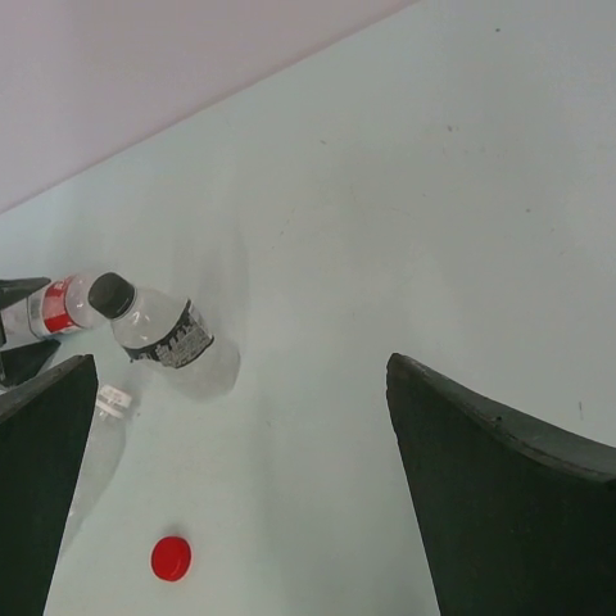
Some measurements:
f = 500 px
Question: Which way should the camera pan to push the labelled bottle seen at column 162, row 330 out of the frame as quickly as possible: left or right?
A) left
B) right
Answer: B

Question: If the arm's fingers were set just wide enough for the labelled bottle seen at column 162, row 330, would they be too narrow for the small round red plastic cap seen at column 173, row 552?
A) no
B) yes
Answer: A

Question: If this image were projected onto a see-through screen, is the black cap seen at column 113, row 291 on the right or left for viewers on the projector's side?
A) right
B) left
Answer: B

